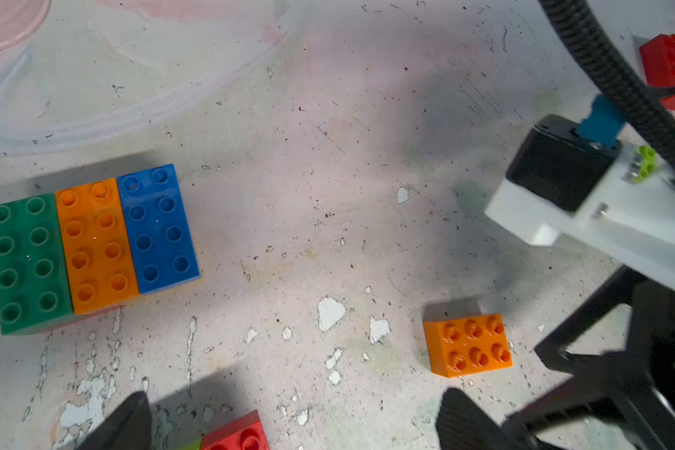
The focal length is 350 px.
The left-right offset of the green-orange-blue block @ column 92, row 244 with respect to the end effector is 4.3 inches to the left.
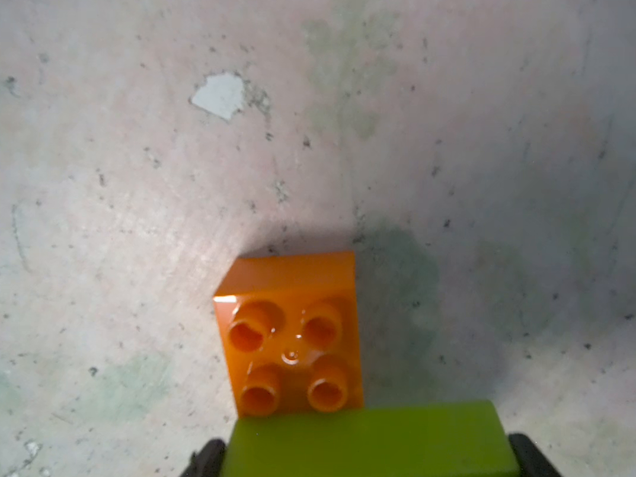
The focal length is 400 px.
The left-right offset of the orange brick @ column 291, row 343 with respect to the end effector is 0.5 inches to the left.
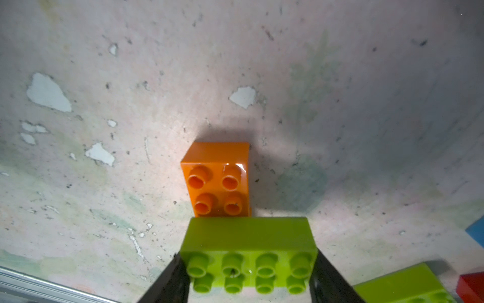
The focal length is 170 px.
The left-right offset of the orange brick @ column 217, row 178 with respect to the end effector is 0.5 inches to the left.
